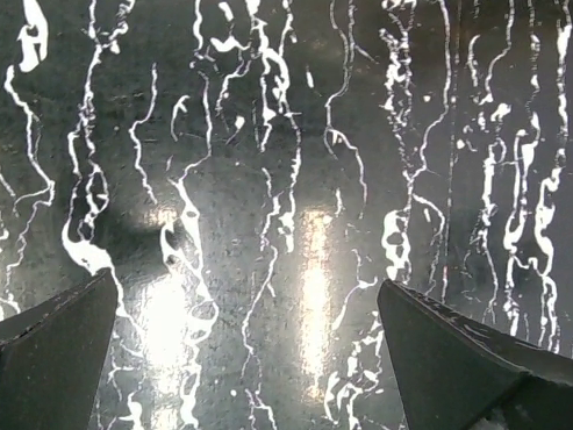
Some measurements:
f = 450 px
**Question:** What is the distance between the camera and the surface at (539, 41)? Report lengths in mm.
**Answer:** 410

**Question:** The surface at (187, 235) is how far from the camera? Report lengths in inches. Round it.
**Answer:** 11

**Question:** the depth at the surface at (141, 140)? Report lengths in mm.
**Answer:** 261

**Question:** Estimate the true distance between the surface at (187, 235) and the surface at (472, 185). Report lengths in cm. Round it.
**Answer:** 24

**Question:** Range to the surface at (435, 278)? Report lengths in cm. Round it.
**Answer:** 37

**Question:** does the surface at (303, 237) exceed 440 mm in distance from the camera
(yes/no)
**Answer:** No

